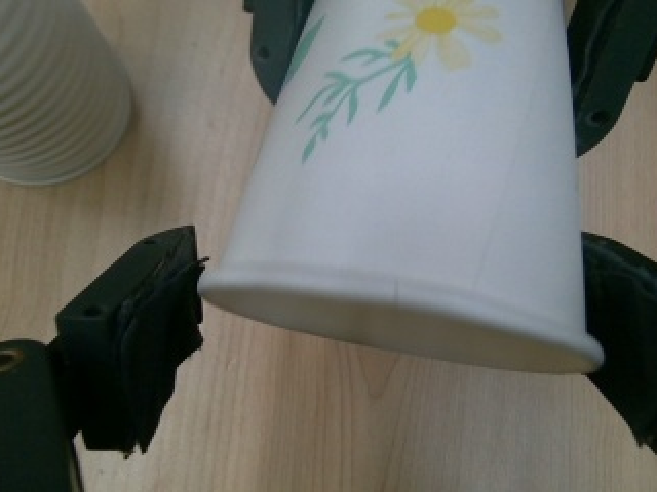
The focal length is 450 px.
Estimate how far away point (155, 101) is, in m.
0.190
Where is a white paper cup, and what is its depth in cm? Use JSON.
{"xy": [403, 249], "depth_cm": 5.4}
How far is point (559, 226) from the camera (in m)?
0.062
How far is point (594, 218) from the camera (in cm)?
19.3
